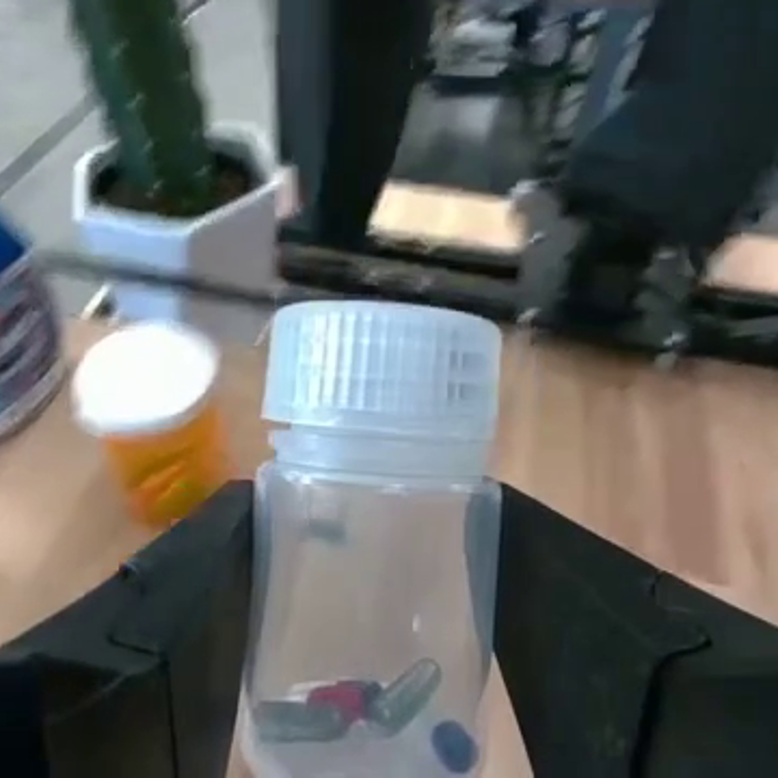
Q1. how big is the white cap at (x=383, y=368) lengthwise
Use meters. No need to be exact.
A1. My estimate is 0.03 meters.

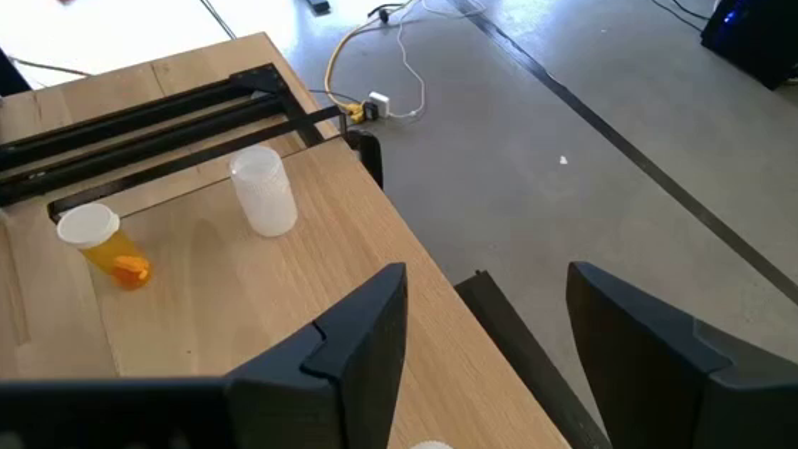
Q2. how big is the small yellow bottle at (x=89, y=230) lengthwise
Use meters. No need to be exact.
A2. My estimate is 0.06 meters.

